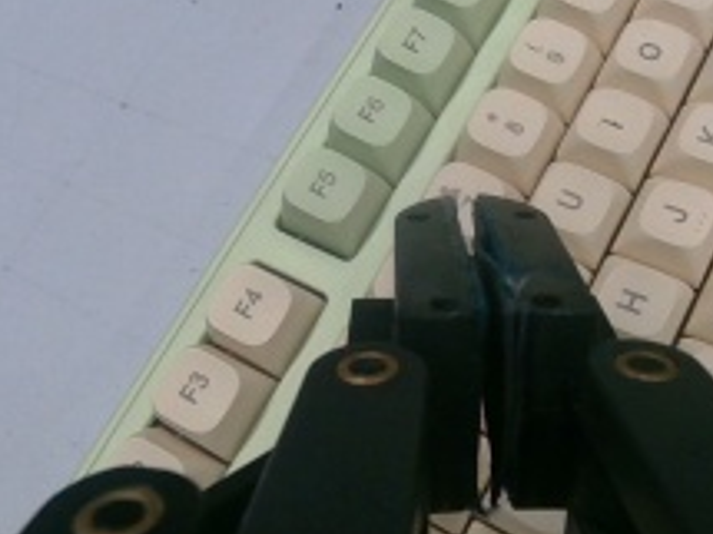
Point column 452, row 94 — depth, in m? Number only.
0.158

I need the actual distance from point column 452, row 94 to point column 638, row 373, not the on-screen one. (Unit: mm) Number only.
97

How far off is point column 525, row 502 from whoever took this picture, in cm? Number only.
8.6

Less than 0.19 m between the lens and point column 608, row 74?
Yes

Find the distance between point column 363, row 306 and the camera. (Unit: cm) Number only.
9.8

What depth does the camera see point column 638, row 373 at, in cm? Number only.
7.5

